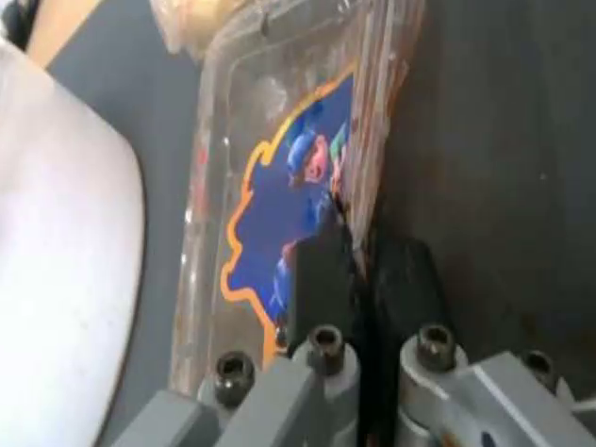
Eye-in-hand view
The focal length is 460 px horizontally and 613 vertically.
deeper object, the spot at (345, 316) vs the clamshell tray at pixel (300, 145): The clamshell tray at pixel (300, 145)
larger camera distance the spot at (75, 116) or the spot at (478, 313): The spot at (75, 116)
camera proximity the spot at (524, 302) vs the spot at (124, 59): The spot at (524, 302)
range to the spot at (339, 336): 0.09m
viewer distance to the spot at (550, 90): 0.13m
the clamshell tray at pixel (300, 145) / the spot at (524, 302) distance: 0.08m
